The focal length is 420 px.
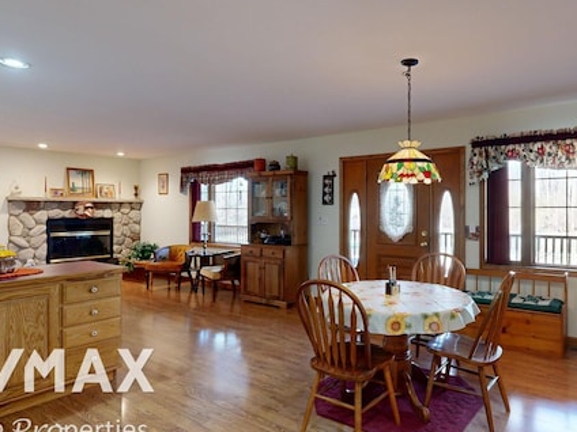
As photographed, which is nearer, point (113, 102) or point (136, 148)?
point (113, 102)

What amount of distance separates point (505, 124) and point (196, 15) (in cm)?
335

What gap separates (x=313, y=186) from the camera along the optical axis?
19.9ft

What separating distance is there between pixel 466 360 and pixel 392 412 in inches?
23.4

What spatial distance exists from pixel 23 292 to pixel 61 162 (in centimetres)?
567

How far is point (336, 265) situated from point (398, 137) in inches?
83.2

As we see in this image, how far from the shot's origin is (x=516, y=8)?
2029 millimetres

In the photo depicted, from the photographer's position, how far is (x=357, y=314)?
8.36ft

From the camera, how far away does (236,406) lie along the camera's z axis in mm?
2945

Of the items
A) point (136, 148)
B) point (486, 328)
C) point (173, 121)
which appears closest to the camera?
point (486, 328)

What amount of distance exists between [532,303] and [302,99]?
9.44 feet

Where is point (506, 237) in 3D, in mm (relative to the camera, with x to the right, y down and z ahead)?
(2335, 227, 4296)

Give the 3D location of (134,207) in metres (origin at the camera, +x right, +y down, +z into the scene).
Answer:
(-3.04, -0.18, 8.92)

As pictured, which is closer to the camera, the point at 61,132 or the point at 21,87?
the point at 21,87

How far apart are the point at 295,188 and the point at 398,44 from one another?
3.48 metres

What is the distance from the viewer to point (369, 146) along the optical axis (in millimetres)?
5382

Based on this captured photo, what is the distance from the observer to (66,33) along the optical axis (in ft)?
8.63

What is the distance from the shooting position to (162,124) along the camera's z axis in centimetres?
529

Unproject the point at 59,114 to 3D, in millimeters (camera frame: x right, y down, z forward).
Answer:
(-2435, -1095, 4884)

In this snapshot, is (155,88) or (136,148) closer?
(155,88)

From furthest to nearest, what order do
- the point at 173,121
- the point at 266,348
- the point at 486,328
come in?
the point at 173,121, the point at 266,348, the point at 486,328

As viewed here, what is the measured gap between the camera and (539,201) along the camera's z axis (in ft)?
13.6

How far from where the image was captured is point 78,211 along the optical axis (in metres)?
8.09
